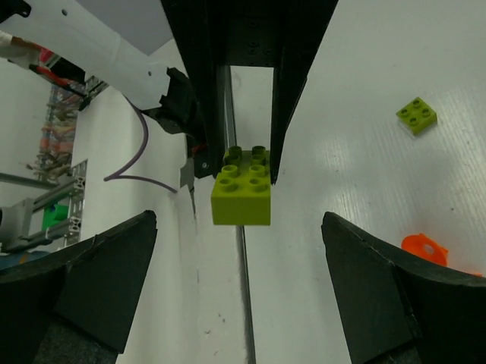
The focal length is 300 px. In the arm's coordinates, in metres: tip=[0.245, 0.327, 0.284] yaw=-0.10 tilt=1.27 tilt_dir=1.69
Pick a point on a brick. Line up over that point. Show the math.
Brick: pixel (243, 186)
Spot straight below the gripper: (252, 221)
Gap right in the picture ≈ -0.003 m
Gap up in the picture ≈ 0.018 m
Picture right, in the arm's axes = (cos(yaw), sin(yaw)) = (cos(-0.10), sin(-0.10)) = (0.995, -0.100)
Picture up, in the arm's axes = (-sin(yaw), cos(yaw)) = (0.100, 0.995)
Move = gap right × picture right + gap up × picture up = -0.003 × (0.995, -0.100) + 0.018 × (0.100, 0.995) = (-0.001, 0.018) m
Target = tip + move = (0.245, 0.327) + (-0.001, 0.018) = (0.244, 0.345) m
Distance to move = √((-0.001)² + 0.018²) = 0.018 m
Lined up before moving (within 0.02 m)? 0.018 < 0.02, so yes
